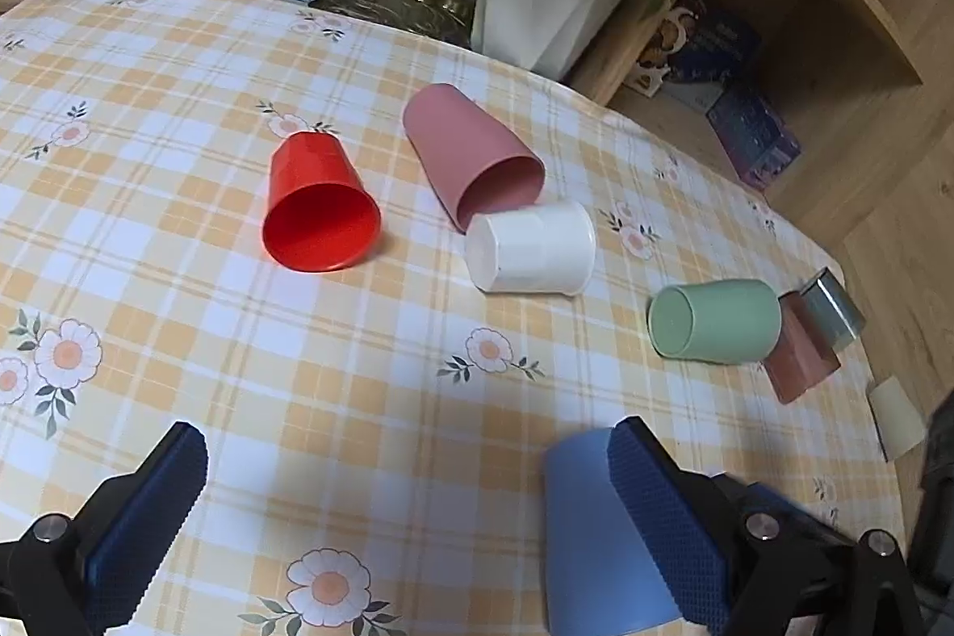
Suppose the fingers open to 10 centimeters. Is the white cup near (x=539, y=248) too wide to slip between them? no
Going by the photo, to move the pink cup near (x=481, y=168) to where the green cup near (x=728, y=321) is, would you go right or left? right
In comparison with the pink cup near (x=481, y=168), is the red cup near (x=320, y=223) positioned left or right in the photo? left
